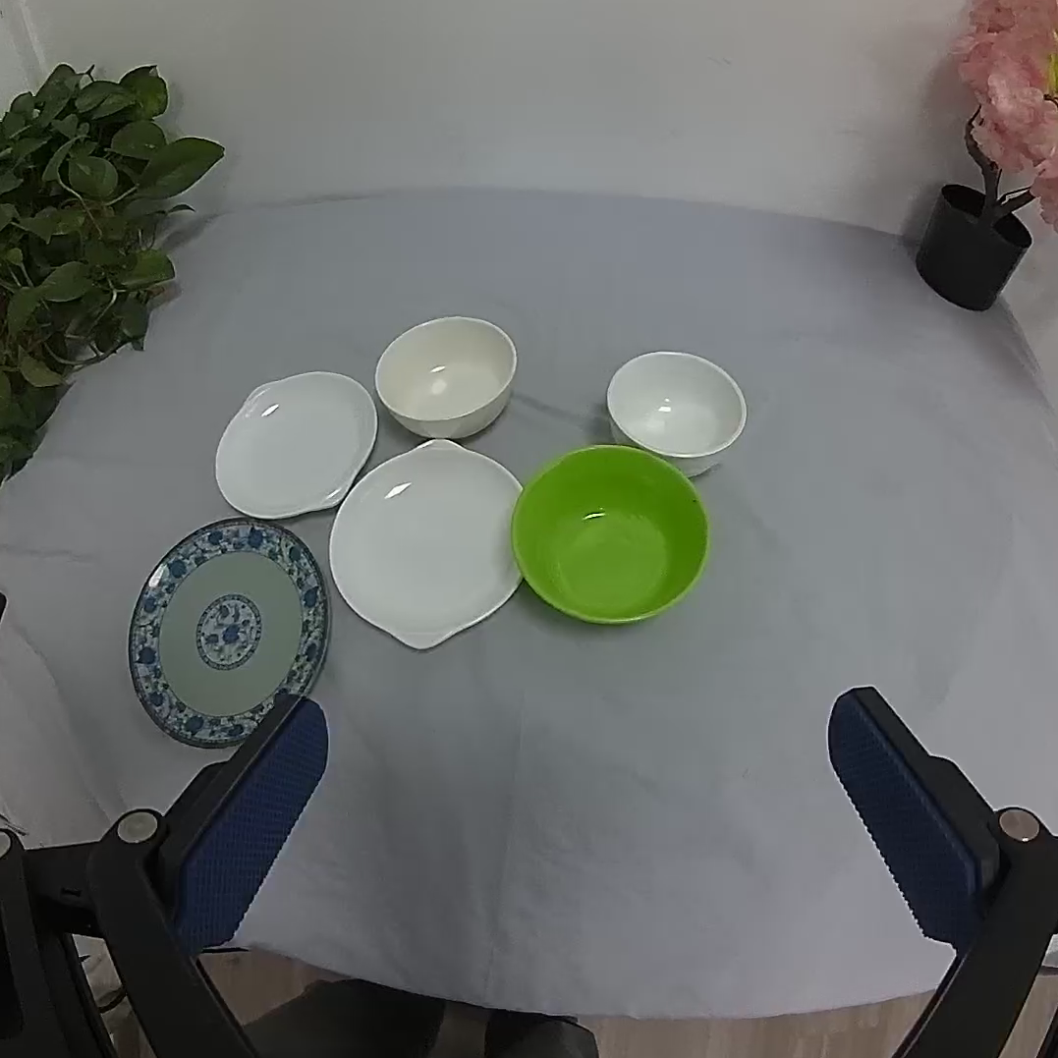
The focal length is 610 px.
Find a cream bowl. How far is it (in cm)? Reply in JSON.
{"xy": [447, 376], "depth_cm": 50.9}
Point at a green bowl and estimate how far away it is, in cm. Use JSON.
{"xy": [611, 533], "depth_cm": 43.3}
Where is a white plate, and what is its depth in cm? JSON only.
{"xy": [427, 541], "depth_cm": 42.9}
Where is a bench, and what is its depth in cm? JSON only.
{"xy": [673, 821], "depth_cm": 33.9}
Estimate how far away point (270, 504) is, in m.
0.444
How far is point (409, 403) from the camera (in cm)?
49.1
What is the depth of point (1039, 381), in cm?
52.4
